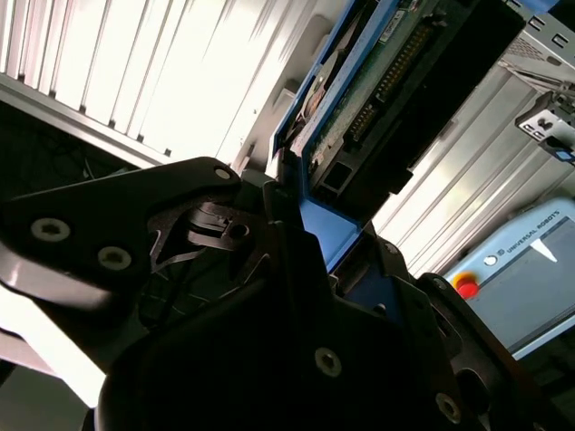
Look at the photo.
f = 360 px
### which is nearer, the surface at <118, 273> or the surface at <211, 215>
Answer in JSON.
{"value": "surface at <118, 273>"}

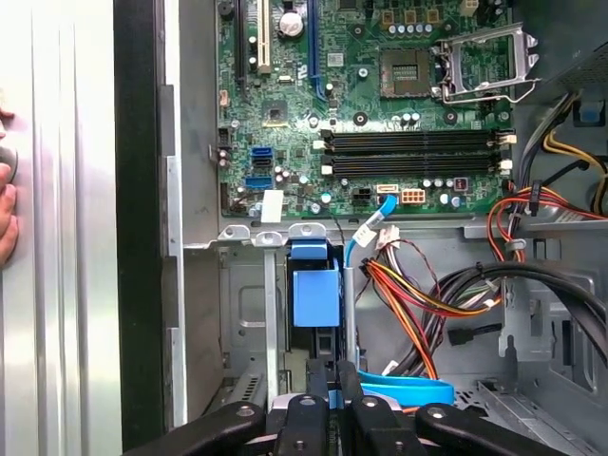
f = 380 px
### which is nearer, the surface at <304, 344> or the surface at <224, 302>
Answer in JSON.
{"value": "surface at <304, 344>"}

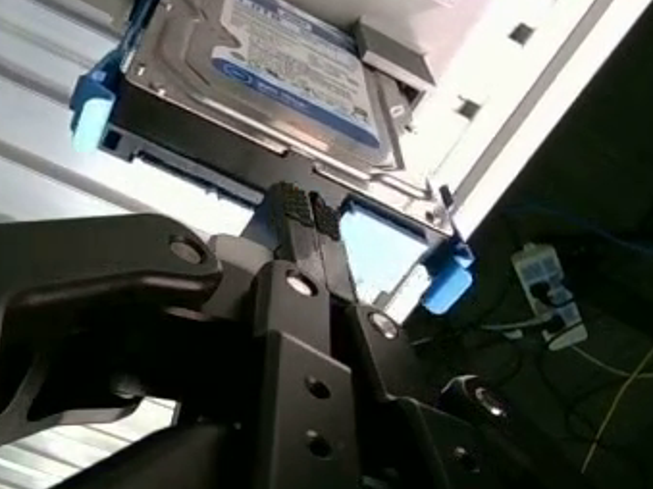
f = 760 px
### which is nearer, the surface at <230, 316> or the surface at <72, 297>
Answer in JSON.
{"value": "surface at <72, 297>"}

